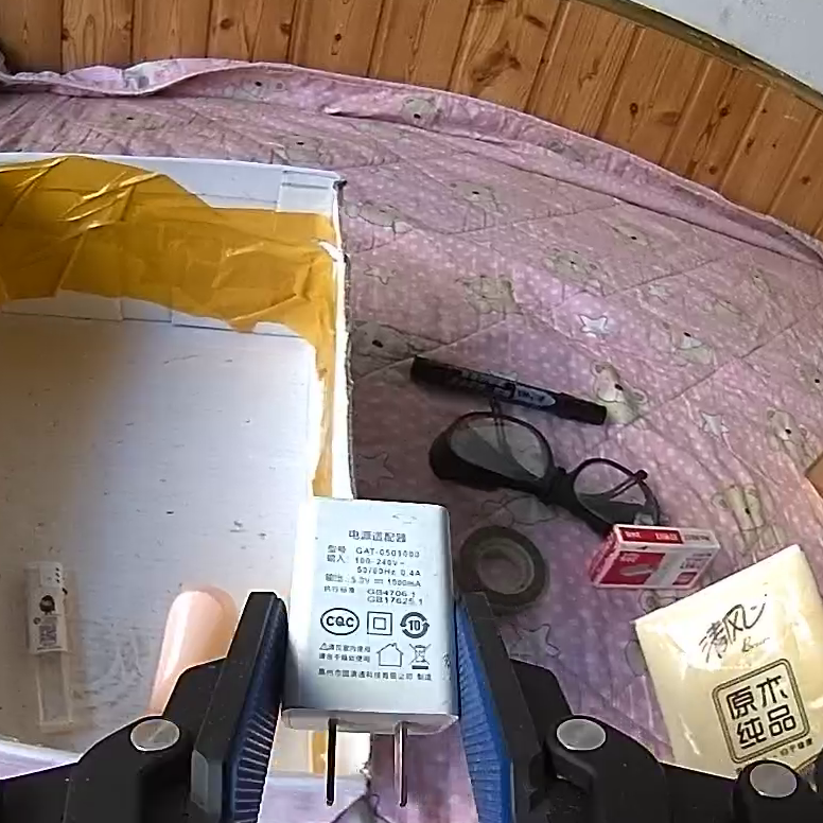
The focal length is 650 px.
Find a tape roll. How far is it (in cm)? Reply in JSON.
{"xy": [498, 563], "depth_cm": 32.8}
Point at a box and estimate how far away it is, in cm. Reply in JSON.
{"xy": [640, 558], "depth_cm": 31.9}
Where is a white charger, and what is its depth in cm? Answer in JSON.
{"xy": [368, 663], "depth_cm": 10.6}
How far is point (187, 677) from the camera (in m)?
0.094
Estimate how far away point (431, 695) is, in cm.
10.3
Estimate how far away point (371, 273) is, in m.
0.476
